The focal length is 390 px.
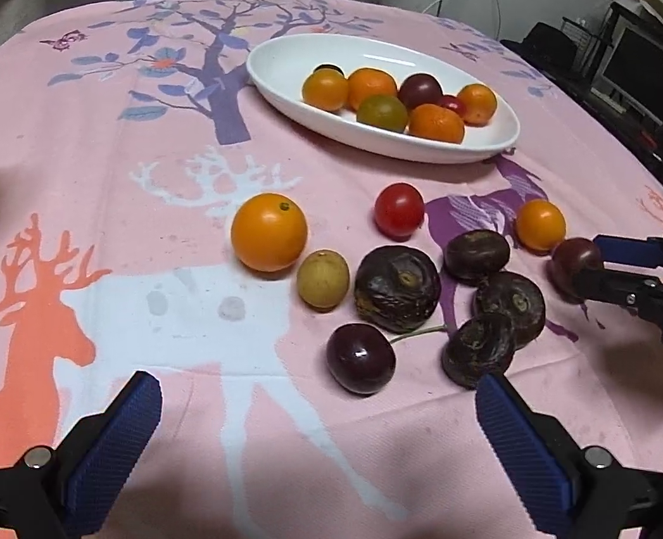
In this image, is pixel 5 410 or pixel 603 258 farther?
pixel 603 258

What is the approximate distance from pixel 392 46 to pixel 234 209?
32.4 centimetres

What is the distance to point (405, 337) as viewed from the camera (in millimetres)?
186

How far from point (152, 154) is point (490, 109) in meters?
0.295

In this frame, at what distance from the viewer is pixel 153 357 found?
151 millimetres

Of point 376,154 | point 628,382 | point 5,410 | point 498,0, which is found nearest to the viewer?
point 5,410

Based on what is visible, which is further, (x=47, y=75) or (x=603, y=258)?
(x=47, y=75)

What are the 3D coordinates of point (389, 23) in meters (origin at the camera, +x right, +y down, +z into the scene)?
(0.105, -0.429, 0.581)

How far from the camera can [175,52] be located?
356 millimetres

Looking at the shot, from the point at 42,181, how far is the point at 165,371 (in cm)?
16.7

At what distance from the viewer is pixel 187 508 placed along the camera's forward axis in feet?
0.378

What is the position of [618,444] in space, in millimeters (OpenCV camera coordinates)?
(159, 95, 155)

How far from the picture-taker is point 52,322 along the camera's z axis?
0.147m

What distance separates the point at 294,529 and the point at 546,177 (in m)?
0.347

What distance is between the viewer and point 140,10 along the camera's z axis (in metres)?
0.451

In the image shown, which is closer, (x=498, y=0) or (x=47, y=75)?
(x=47, y=75)

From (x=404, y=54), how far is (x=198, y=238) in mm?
353

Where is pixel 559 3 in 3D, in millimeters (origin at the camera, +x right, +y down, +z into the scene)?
(931, -1066, 1096)

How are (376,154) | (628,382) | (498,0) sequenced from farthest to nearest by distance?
(498,0)
(376,154)
(628,382)

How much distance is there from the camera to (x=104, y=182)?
211 millimetres

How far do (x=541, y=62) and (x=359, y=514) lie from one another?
1398mm

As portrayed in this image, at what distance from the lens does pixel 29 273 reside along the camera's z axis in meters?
0.159

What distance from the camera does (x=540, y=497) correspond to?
67mm
